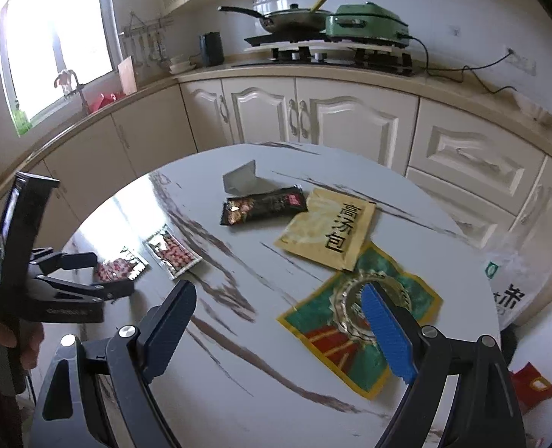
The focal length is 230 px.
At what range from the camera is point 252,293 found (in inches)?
7.73

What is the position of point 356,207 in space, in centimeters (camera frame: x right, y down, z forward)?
(9.0, -1.9, 25.1)

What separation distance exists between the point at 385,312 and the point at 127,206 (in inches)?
14.51

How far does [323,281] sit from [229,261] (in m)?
0.092

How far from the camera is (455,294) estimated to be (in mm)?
163

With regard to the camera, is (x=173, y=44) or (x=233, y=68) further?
(x=173, y=44)

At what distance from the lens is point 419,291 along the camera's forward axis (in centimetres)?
17.0

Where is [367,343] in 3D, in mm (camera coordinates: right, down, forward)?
(67, 88, 146)

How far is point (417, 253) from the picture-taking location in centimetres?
20.4

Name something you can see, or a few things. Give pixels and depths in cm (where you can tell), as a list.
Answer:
- translucent plastic bag (514, 276)
- flat green-and-red foil packet (340, 336): 15.2 cm

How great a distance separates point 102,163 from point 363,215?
1257 mm

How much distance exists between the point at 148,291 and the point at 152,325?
15.8cm

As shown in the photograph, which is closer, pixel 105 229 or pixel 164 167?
pixel 105 229

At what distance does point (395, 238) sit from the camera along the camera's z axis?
0.220 meters

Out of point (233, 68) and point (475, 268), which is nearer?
point (475, 268)

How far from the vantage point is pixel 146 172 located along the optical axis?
118.5 centimetres

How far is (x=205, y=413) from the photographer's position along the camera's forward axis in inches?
4.85

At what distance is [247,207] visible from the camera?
0.267 metres
